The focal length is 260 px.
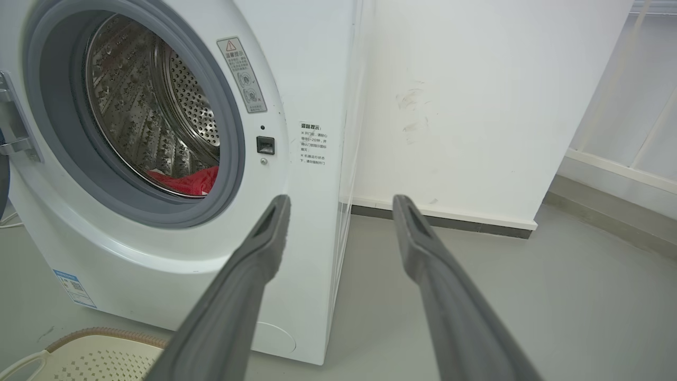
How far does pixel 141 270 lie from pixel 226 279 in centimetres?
52.1

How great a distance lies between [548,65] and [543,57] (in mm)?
25

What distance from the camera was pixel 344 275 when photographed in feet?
2.51

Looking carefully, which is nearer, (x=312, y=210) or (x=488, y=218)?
(x=312, y=210)

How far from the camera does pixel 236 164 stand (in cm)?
34.5

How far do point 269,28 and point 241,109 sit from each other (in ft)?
0.33

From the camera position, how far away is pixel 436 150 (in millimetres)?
862

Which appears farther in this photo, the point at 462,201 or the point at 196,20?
the point at 462,201

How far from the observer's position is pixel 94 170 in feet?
1.40

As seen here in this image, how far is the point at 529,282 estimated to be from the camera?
781 millimetres

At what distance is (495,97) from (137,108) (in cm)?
97.9

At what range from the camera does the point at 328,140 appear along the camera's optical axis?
0.29 metres

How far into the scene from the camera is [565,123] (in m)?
0.75

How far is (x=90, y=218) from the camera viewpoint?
0.45 m

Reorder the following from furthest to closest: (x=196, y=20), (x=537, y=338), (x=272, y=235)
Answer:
1. (x=537, y=338)
2. (x=196, y=20)
3. (x=272, y=235)

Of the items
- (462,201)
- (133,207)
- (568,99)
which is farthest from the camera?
(462,201)

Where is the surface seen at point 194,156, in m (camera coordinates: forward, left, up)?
(0.763, 0.416, 0.091)

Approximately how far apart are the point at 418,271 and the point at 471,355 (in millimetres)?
30

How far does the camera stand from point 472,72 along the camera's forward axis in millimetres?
733

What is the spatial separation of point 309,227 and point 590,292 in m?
0.94

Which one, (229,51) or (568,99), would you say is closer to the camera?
(229,51)

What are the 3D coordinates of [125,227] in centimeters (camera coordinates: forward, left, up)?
(44.6, 36.9, -6.9)

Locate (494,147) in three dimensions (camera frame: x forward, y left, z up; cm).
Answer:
(82.1, -50.6, 12.9)
